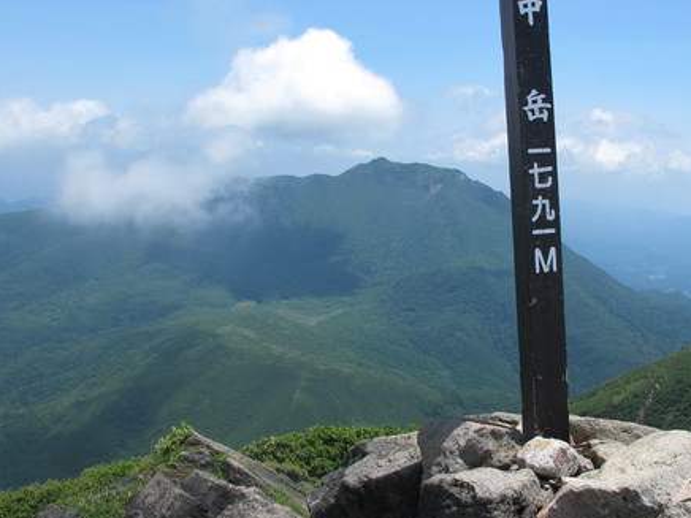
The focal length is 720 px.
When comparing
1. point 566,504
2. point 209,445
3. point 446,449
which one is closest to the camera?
point 566,504

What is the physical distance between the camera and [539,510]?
9.34 meters

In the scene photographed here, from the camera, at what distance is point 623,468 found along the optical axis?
913 cm

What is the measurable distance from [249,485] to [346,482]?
299 inches

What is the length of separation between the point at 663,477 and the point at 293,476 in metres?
14.6

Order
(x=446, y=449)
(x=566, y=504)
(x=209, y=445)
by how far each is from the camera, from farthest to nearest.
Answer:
(x=209, y=445), (x=446, y=449), (x=566, y=504)

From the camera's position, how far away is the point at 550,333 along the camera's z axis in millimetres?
11547

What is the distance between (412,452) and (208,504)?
583cm

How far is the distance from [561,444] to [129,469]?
14397mm

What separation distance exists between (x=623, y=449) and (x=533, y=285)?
2.80 m

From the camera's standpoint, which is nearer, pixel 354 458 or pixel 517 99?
pixel 517 99

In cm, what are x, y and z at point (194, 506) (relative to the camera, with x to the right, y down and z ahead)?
(-316, 518, 1553)

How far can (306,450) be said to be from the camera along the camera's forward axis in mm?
23927

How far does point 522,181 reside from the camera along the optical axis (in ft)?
37.4

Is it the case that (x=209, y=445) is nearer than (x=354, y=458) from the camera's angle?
No

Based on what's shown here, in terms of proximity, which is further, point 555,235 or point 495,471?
point 555,235

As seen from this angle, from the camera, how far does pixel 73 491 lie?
63.9ft

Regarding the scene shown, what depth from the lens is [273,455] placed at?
24.2 m

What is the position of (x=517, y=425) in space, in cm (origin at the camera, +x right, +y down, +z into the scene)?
(296, 286, 1234)

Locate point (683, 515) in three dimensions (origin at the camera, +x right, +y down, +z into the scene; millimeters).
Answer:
(3712, 2815, 7806)

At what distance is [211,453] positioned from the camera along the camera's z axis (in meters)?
18.9

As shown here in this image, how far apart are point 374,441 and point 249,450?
1294cm

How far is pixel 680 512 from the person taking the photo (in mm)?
7837
